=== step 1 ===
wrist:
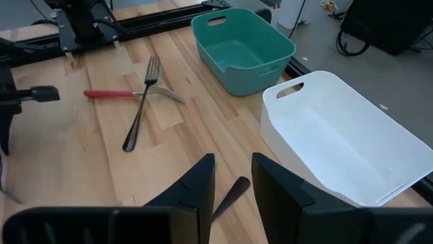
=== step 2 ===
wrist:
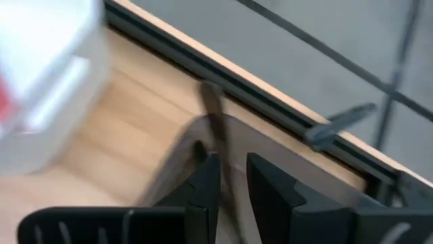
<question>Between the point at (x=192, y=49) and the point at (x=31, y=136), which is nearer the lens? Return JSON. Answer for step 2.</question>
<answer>{"answer": "point at (x=31, y=136)"}</answer>
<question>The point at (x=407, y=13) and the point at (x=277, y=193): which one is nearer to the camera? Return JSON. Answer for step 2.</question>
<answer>{"answer": "point at (x=277, y=193)"}</answer>
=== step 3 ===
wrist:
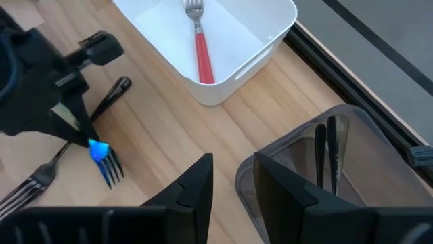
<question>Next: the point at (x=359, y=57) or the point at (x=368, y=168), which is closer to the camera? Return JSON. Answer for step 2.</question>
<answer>{"answer": "point at (x=368, y=168)"}</answer>
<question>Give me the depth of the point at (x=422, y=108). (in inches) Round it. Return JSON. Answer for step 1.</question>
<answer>{"answer_in": 60}</answer>
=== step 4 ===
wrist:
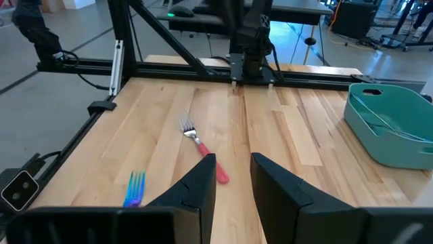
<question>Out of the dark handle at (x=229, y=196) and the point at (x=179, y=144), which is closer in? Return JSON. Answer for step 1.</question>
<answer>{"answer": "dark handle at (x=229, y=196)"}</answer>
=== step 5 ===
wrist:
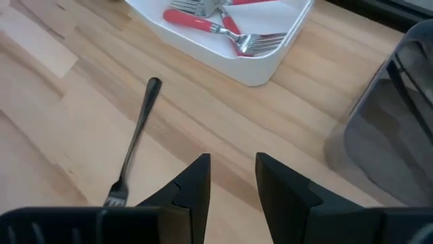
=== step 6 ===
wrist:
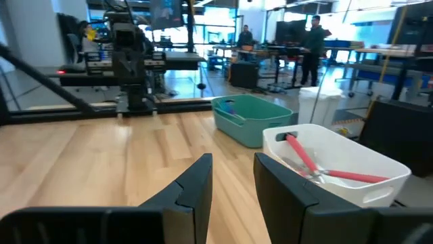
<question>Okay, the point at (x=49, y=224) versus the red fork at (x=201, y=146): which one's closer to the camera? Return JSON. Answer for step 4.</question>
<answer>{"answer": "point at (x=49, y=224)"}</answer>
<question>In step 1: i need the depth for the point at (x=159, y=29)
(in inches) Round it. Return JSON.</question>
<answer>{"answer_in": 22}</answer>
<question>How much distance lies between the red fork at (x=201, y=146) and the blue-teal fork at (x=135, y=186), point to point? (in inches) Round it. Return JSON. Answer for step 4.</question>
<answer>{"answer_in": 5}</answer>
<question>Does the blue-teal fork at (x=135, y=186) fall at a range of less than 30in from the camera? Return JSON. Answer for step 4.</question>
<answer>{"answer": true}</answer>
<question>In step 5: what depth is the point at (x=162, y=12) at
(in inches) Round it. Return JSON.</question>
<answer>{"answer_in": 12}</answer>
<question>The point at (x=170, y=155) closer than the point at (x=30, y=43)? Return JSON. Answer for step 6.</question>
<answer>{"answer": true}</answer>
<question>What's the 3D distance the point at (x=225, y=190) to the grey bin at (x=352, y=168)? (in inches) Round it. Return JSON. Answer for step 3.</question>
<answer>{"answer_in": 6}</answer>
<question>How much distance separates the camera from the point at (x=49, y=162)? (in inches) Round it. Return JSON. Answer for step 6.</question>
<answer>{"answer_in": 17}</answer>
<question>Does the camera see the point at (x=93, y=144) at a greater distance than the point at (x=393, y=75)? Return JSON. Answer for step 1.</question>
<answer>{"answer": false}</answer>
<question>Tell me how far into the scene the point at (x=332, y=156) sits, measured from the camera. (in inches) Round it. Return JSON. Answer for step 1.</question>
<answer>{"answer_in": 14}</answer>
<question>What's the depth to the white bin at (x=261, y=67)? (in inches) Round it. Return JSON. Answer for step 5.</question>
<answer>{"answer_in": 9}</answer>
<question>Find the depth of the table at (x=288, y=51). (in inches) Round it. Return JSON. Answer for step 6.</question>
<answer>{"answer_in": 167}</answer>
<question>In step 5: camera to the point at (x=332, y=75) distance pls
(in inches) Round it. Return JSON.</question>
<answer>{"answer_in": 10}</answer>
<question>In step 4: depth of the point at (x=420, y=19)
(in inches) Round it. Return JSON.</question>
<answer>{"answer_in": 143}</answer>
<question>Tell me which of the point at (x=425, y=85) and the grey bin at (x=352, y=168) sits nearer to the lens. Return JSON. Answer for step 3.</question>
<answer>{"answer": "grey bin at (x=352, y=168)"}</answer>
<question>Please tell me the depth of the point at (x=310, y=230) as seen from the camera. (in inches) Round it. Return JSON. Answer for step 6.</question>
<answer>{"answer_in": 2}</answer>
